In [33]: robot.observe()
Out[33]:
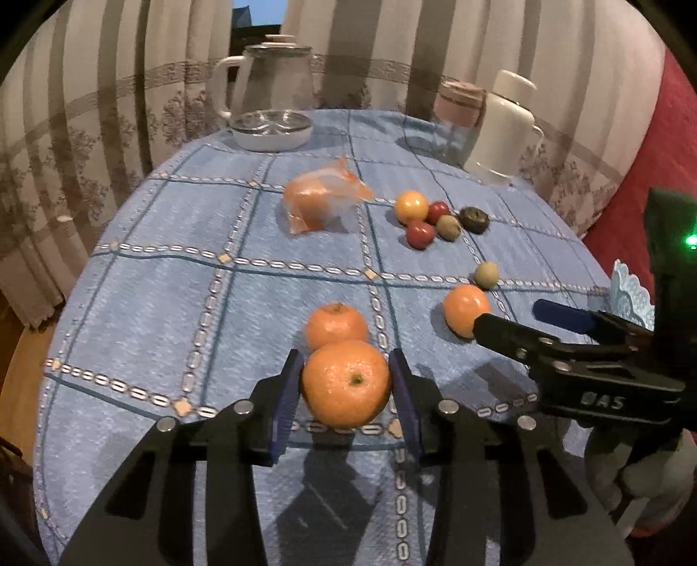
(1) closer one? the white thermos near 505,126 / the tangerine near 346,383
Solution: tangerine
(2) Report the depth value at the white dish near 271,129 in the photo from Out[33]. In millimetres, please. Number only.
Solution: 393
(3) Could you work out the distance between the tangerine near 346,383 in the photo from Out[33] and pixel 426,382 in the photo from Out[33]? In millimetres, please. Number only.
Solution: 31
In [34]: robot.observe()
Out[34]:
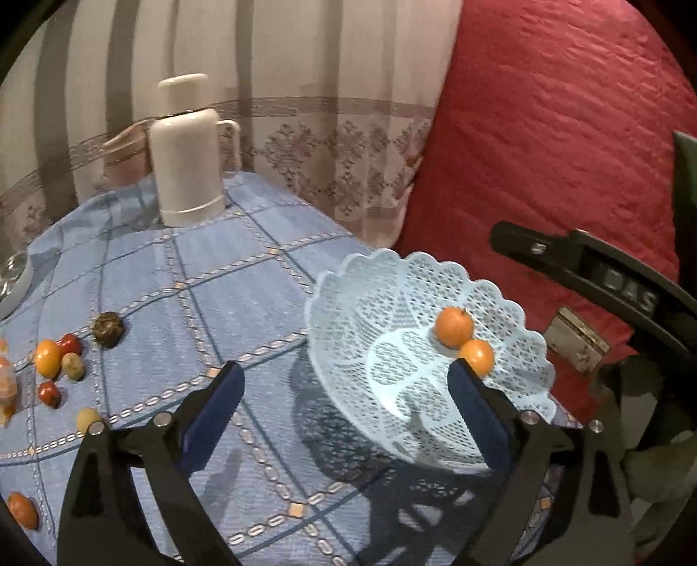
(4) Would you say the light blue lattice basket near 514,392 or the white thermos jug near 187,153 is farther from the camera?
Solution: white thermos jug
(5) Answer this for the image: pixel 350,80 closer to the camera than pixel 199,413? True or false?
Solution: false
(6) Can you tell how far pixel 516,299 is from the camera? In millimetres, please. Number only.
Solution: 807
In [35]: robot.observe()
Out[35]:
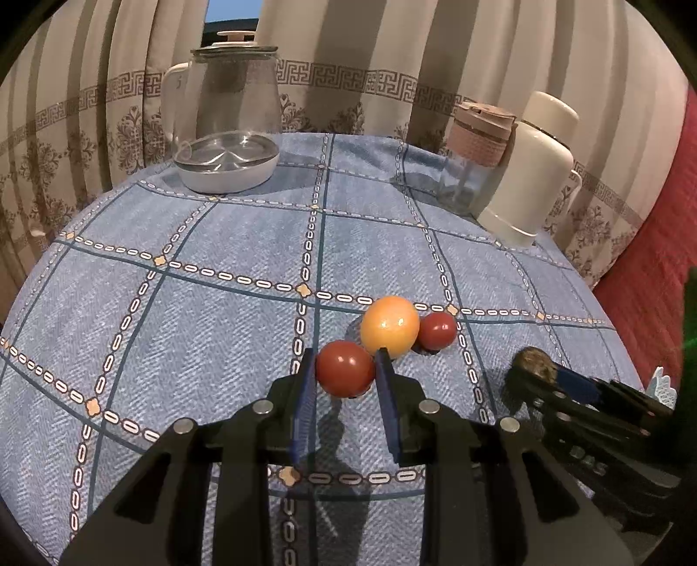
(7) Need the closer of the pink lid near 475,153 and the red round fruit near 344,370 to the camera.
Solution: red round fruit
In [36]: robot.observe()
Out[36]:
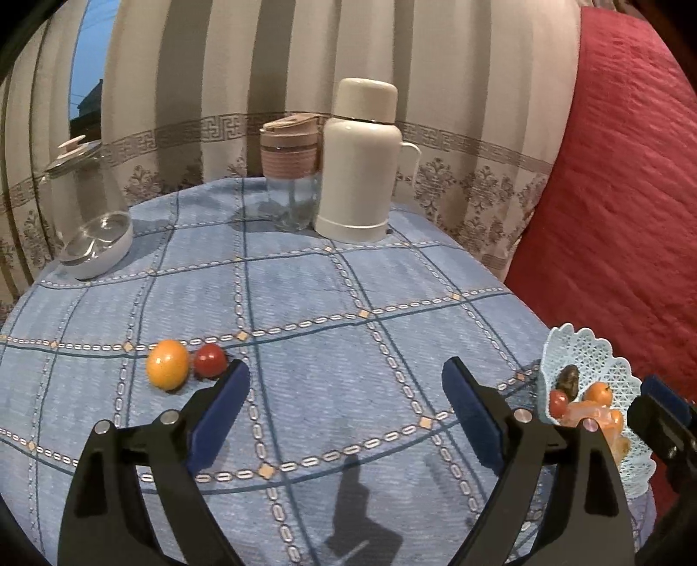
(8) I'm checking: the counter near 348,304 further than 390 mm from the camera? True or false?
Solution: false
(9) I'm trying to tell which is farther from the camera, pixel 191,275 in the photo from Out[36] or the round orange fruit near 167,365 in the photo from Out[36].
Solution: pixel 191,275 in the photo from Out[36]
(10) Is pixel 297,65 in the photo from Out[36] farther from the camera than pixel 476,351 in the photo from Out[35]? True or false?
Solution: true
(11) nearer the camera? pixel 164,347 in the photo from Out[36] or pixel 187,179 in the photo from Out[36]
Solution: pixel 164,347 in the photo from Out[36]
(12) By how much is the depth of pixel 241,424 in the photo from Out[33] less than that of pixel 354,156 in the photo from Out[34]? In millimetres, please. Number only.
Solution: 666
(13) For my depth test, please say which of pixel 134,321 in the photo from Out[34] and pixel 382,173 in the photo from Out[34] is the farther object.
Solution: pixel 382,173 in the photo from Out[34]
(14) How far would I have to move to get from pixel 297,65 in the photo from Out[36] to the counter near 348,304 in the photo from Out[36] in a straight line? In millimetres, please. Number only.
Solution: 455
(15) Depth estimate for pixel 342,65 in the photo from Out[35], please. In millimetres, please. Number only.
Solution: 374
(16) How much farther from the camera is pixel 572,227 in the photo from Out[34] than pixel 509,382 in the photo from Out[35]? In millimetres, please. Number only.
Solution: 455
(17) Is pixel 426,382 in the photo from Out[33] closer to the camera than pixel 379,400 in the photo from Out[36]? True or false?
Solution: true
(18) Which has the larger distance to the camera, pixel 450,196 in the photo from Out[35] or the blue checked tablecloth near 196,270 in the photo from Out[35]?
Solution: pixel 450,196 in the photo from Out[35]
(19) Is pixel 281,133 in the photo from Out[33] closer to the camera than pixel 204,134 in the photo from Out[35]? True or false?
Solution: false
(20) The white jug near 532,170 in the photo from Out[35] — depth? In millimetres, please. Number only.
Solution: 282
